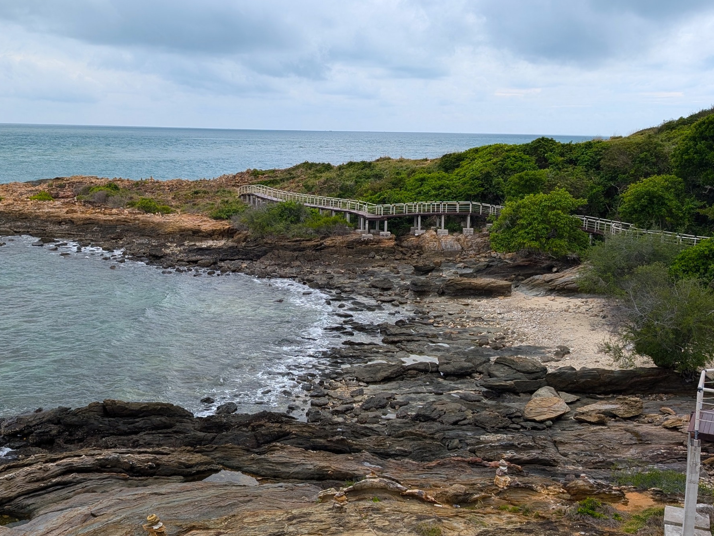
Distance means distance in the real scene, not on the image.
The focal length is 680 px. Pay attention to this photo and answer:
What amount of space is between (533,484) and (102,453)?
11.4 m

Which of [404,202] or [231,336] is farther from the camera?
[404,202]

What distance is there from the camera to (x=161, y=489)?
16540mm

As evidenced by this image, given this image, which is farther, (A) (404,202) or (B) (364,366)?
(A) (404,202)

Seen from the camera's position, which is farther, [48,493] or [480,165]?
[480,165]

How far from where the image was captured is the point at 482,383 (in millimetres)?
26549

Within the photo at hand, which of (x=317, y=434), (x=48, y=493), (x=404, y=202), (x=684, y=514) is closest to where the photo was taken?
(x=684, y=514)

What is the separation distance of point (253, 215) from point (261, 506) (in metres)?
42.0

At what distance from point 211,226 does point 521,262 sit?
27.1 m

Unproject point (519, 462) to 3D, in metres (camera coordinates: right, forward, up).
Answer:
(4.36, 19.32, -5.32)

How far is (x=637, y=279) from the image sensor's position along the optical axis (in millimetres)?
31925

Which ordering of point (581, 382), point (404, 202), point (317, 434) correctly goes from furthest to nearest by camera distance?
1. point (404, 202)
2. point (581, 382)
3. point (317, 434)

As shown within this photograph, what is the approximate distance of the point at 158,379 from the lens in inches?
1069

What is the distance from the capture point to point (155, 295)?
1562 inches

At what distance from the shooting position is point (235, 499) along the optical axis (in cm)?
1561

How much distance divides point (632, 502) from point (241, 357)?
18.4 m

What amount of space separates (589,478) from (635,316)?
11.1 m

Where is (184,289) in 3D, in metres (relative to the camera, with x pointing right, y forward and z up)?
(-10.87, 41.78, -1.33)

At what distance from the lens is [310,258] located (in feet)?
164

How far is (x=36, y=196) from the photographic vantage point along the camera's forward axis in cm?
7051

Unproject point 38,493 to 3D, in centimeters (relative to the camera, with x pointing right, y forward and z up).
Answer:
(-808, 1648, -575)

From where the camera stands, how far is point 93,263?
4756 centimetres

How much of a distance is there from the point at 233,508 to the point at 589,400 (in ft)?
47.6
